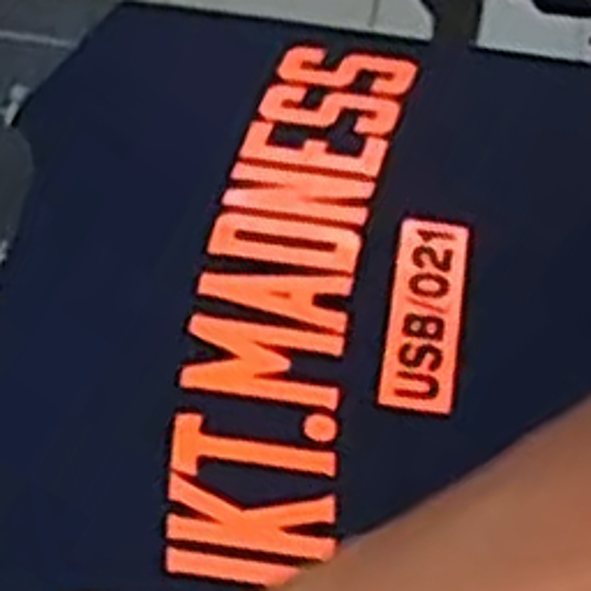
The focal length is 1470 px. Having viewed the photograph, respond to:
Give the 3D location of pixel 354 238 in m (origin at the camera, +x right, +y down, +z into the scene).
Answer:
(0.029, -0.027, 0.722)

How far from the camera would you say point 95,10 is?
81.2 centimetres

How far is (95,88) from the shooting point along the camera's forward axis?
0.774 meters

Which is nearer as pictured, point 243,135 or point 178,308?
point 178,308

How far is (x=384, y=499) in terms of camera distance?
0.628 m

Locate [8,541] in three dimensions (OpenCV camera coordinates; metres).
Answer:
(-0.120, 0.102, 0.605)

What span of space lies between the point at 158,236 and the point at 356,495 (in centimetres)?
16.8

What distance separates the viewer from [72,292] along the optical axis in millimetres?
690

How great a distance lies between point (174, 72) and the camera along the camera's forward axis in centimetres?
78.4

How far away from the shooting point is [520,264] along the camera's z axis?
2.385ft

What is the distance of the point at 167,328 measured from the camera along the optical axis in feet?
2.222

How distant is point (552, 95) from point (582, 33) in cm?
13.3

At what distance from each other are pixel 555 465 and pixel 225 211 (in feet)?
1.084

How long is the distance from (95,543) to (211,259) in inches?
6.53

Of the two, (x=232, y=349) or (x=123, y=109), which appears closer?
(x=232, y=349)

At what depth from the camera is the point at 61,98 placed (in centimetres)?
76.6

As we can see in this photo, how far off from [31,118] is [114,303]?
0.429 feet

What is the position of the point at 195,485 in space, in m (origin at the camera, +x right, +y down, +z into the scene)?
(-0.043, 0.081, 0.621)

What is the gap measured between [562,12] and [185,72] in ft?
0.780

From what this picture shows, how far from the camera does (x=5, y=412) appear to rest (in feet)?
2.111
